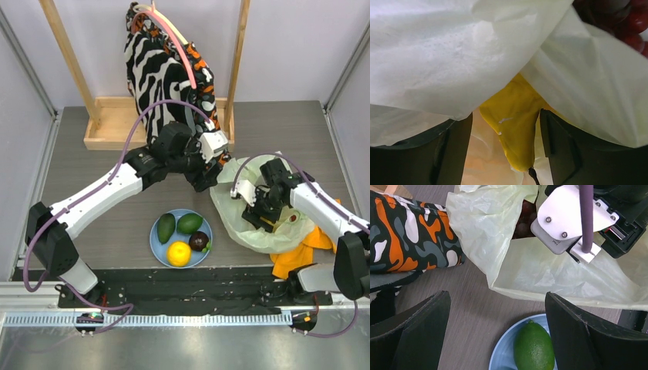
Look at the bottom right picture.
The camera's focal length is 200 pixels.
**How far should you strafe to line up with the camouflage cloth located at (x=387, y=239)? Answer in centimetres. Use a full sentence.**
Compared with the fingertips, the camouflage cloth located at (x=387, y=239) sits off to the side by 10.5 cm left.

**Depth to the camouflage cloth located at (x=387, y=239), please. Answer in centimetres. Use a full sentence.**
The camera depth at the camouflage cloth located at (x=387, y=239) is 19.2 cm.

